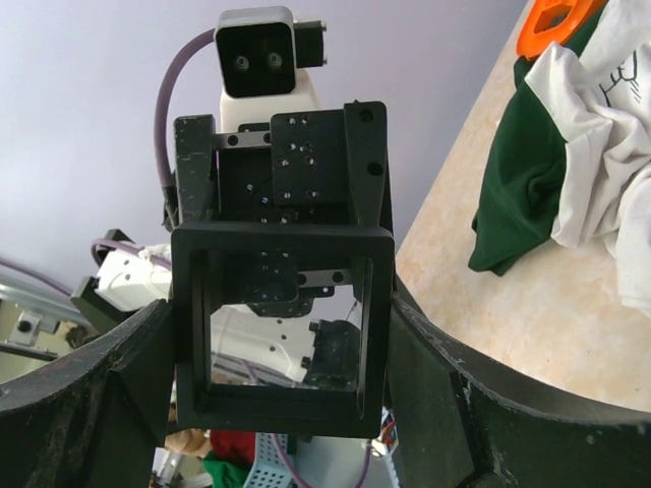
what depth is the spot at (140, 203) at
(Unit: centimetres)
77.1cm
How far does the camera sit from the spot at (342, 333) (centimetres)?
53.9cm
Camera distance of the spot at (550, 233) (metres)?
0.429m
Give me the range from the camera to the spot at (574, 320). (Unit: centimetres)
39.3cm
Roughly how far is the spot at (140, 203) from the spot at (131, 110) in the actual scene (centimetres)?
16.2cm
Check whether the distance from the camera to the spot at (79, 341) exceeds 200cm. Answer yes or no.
no
